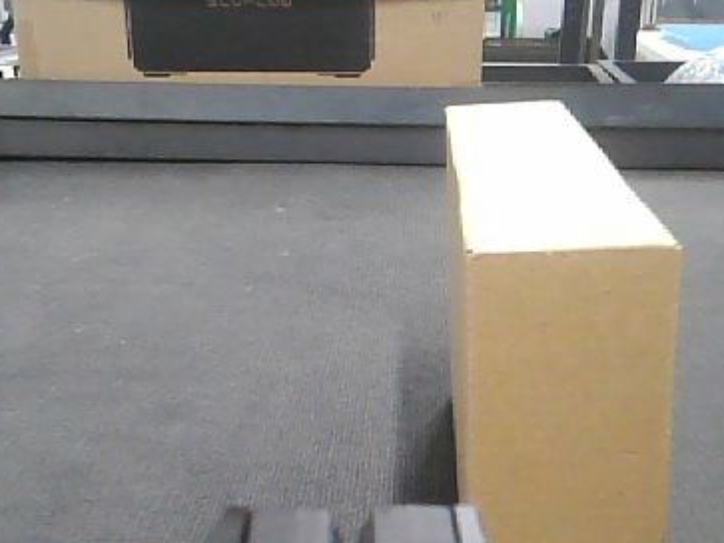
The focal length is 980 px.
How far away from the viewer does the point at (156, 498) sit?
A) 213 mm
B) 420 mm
B
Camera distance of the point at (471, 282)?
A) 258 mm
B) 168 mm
A
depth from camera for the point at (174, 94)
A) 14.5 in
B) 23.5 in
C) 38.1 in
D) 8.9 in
C
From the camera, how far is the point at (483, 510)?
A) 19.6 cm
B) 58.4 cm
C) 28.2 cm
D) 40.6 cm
C
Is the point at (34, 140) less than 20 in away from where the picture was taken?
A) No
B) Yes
A
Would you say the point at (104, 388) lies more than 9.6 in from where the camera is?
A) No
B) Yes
B
